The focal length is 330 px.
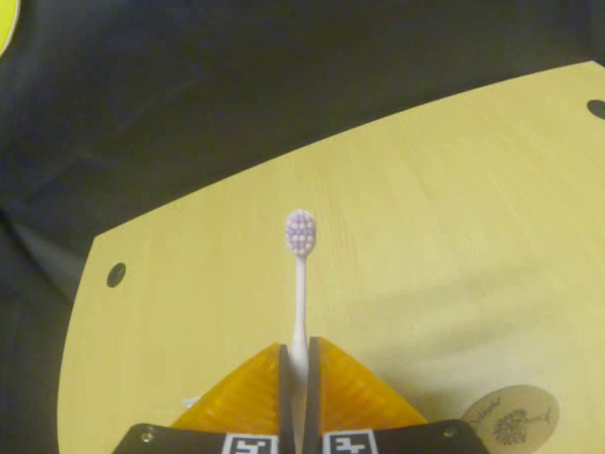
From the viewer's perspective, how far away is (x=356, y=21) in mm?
339

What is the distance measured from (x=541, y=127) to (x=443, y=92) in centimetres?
17.7

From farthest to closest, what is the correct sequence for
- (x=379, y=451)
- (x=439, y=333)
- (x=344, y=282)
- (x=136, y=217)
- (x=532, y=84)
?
(x=136, y=217), (x=532, y=84), (x=344, y=282), (x=439, y=333), (x=379, y=451)

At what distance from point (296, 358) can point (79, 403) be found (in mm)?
508

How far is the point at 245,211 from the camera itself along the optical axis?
0.49m

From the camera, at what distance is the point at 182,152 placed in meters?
0.49

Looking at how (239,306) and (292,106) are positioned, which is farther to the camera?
(292,106)

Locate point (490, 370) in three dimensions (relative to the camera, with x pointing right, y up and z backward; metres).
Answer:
(0.170, -0.149, -0.229)

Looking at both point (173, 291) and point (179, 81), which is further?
point (173, 291)

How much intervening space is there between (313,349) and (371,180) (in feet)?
1.09

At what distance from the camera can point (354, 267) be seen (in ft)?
1.18

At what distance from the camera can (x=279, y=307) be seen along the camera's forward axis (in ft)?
1.20

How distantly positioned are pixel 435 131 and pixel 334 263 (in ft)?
0.88

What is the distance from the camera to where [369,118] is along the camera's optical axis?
0.49 meters

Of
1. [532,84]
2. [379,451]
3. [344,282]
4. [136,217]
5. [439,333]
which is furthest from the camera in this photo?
[136,217]

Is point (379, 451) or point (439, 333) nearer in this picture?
point (379, 451)

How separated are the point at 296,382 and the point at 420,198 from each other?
312mm

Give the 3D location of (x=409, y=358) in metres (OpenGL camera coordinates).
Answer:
(0.101, -0.142, -0.272)

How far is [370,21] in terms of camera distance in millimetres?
339

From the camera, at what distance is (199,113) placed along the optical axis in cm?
43.5

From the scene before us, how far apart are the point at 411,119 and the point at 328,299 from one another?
1.123 ft

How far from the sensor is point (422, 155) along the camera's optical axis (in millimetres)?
418

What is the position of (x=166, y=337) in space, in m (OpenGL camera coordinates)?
(-0.185, -0.174, -0.393)
